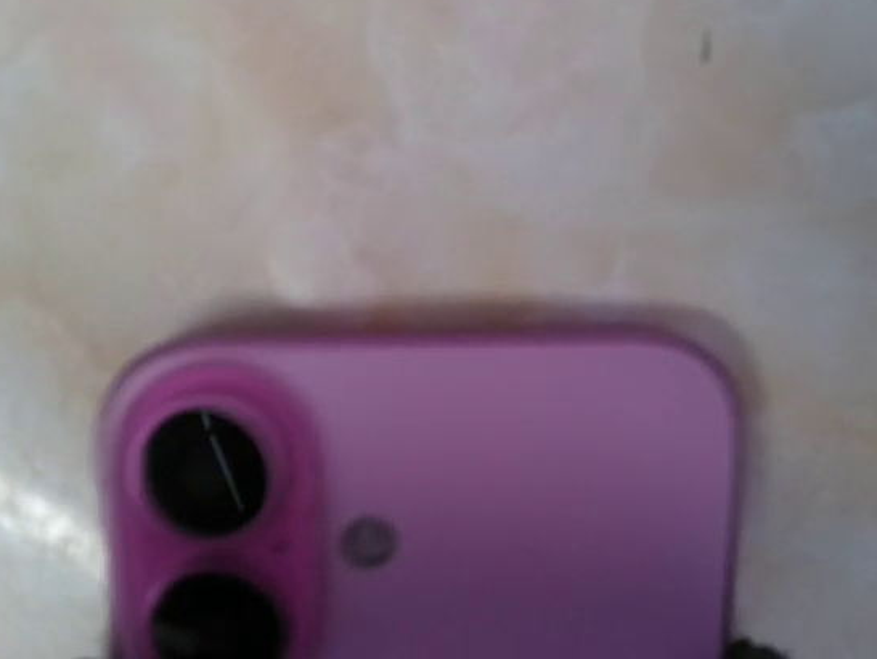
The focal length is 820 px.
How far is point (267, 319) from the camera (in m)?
0.092
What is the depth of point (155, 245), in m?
0.092
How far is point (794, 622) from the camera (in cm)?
9.4
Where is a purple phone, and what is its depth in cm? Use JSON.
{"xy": [473, 497], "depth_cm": 8.4}
